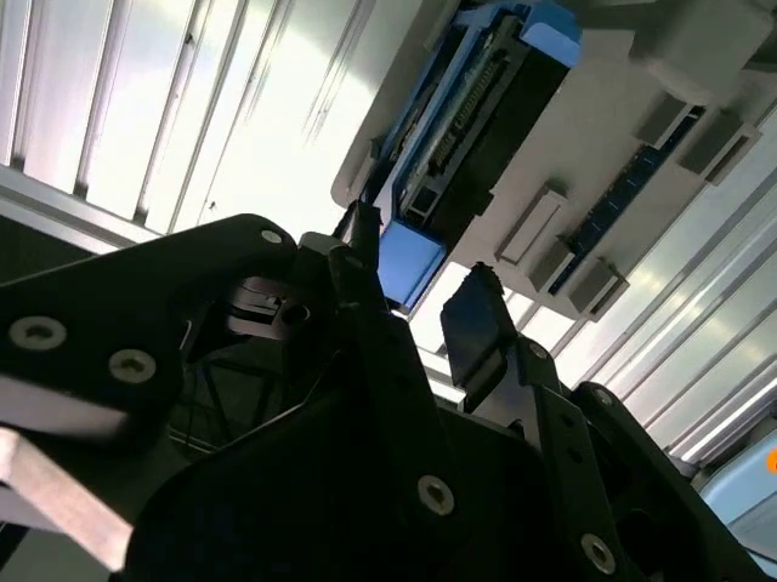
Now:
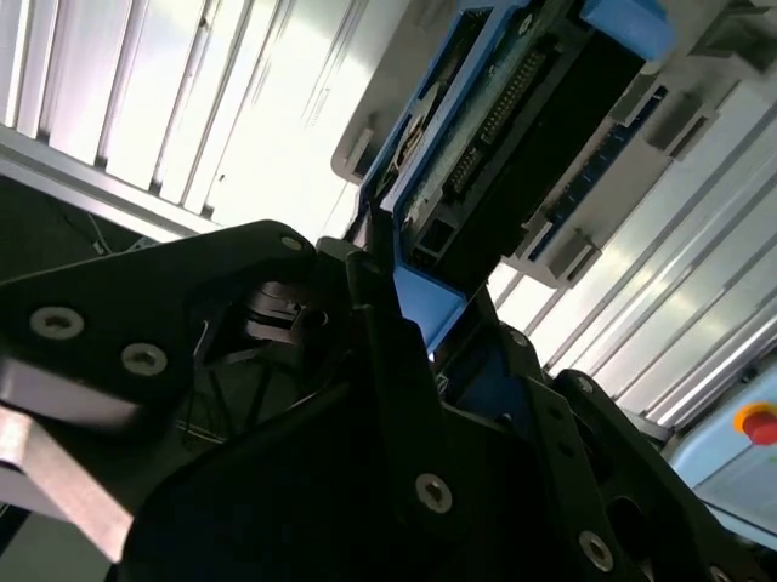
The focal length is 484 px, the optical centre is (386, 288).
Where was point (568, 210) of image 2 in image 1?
[592, 240]
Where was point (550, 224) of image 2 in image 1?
[572, 255]
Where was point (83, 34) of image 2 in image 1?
[57, 52]
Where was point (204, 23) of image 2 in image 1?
[190, 39]
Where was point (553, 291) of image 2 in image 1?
[573, 322]
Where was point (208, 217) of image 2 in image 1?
hidden
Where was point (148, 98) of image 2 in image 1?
[131, 121]
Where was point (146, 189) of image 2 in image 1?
[130, 219]
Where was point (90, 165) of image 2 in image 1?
[69, 194]
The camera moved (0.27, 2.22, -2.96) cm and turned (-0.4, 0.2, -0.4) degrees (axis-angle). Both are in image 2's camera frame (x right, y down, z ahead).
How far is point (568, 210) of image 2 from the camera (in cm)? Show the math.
Same point in image 1: (592, 240)
Lens distortion: small
With the camera's turn undone = (592, 240) rotated by (0.4, -0.2, 0.4) degrees = (590, 238)
Shift in y = 238 - 210 = 28 px
Pixels from centre = 238 - 288 = -50 px
Depth = (focal length * move down - pixels from centre * move ahead) / shift = (484 * 2.22 - (-50) * (-2.96)) / 28 = (1074.48 - 148) / 28 = 926.48 / 28 = 33.1 cm
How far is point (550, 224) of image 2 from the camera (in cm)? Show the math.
Same point in image 1: (572, 255)
Lens distortion: small
With the camera's turn undone = (572, 255) rotated by (0.4, -0.2, 0.4) degrees = (570, 253)
Shift in y = 253 - 224 = 29 px
Pixels from centre = 253 - 288 = -35 px
Depth = (focal length * move down - pixels from centre * move ahead) / shift = (484 * 2.22 - (-35) * (-2.96)) / 29 = (1074.48 - 103.6) / 29 = 970.88 / 29 = 33.5 cm
